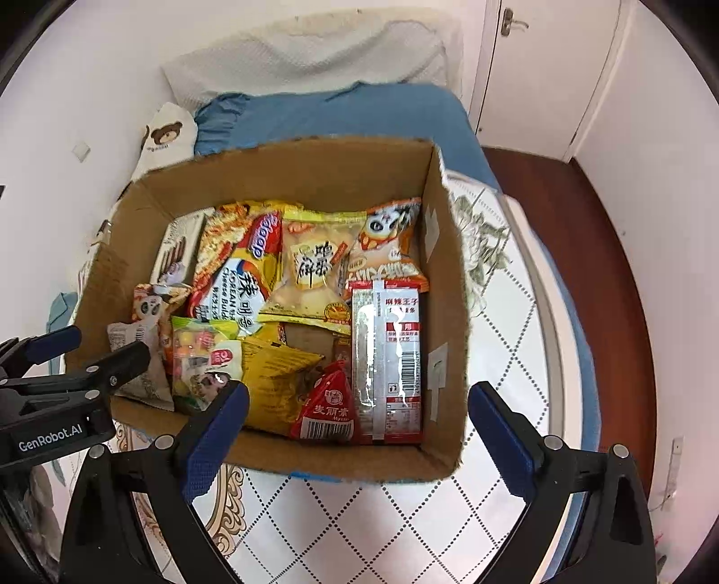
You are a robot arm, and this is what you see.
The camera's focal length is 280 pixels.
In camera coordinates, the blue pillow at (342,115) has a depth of 38.1in.
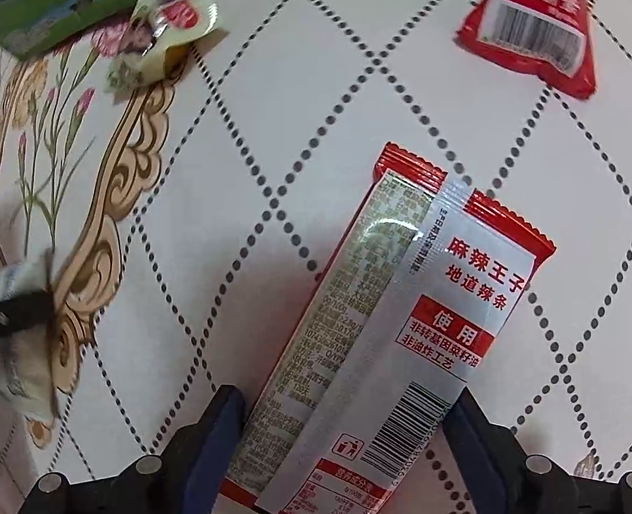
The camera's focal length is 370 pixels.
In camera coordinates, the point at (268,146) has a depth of 5.0in.
